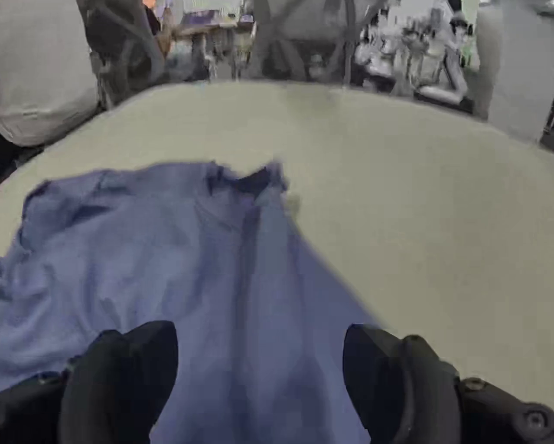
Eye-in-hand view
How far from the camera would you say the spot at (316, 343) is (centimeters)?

roughly 13.9 cm

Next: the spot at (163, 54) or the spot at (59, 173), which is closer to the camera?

the spot at (59, 173)

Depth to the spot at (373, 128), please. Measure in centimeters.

roughly 43.7 cm

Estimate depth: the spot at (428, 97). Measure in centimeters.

roughly 211.6 cm

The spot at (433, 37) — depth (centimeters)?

roughly 172.9 cm

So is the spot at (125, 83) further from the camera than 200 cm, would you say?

no

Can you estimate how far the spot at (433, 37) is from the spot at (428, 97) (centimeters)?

roughly 67.1 cm

